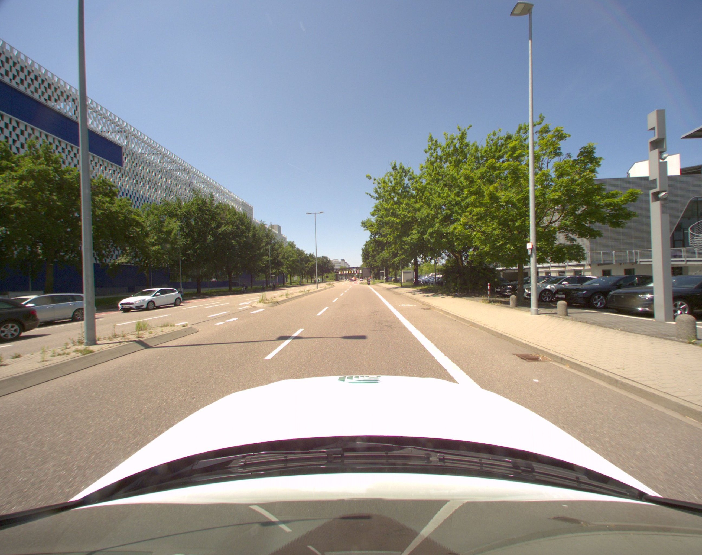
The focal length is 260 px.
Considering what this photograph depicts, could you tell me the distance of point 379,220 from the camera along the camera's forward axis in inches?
804

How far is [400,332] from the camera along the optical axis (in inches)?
291

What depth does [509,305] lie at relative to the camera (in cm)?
1141

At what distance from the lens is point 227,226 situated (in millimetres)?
39629

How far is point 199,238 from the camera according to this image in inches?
1502

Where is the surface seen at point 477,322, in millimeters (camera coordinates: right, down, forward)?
(3783, 1421, 8211)

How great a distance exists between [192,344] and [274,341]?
6.22 ft

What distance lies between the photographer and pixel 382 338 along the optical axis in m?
6.66

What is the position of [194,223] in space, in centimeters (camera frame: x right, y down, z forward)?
(-2805, -895, 4559)

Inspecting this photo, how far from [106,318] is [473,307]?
18323 millimetres

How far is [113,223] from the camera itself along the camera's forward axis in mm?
21590

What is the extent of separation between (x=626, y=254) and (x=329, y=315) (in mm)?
35928

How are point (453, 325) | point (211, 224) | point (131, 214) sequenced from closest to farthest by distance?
point (453, 325) → point (131, 214) → point (211, 224)

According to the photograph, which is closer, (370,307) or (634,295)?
(634,295)

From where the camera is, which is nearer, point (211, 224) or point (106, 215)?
point (106, 215)

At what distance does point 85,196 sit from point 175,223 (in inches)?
1326

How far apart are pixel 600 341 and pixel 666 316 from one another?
4.32 meters

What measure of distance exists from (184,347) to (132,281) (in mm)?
52889

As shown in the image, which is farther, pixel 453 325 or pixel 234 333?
pixel 453 325

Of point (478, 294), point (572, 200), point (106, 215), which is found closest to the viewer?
point (572, 200)

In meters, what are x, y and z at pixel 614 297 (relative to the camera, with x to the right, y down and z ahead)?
(9.04, 0.75, 9.18)

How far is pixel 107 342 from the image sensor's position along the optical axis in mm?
5846

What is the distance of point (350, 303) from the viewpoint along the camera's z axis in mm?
15831
